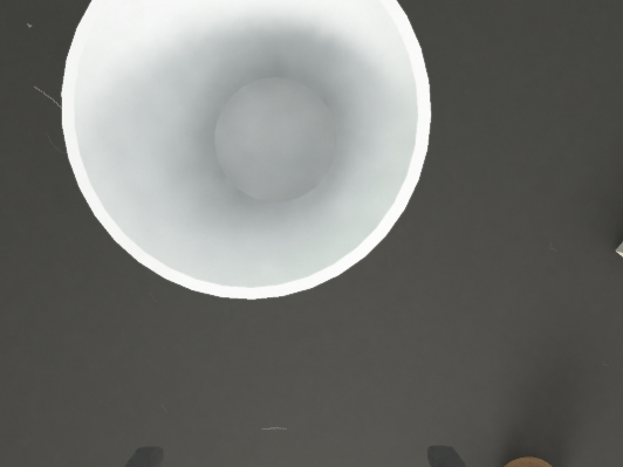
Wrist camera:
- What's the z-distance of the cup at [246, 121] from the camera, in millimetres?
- 227 mm.
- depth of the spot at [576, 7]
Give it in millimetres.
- 225 mm.
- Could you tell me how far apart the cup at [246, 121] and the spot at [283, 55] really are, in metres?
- 0.04 m.
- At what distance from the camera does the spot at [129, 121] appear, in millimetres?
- 146 mm.
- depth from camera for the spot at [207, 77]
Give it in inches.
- 7 in.
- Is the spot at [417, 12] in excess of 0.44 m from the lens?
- No.
